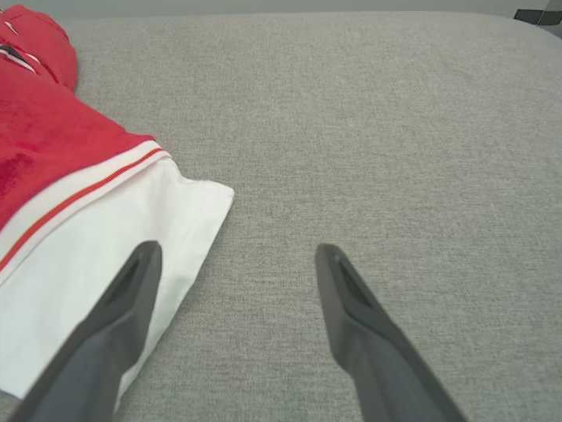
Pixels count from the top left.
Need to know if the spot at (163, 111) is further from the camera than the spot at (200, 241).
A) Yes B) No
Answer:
A
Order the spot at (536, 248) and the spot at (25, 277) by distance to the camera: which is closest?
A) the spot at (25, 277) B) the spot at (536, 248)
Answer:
A
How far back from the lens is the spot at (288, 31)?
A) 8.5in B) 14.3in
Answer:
B
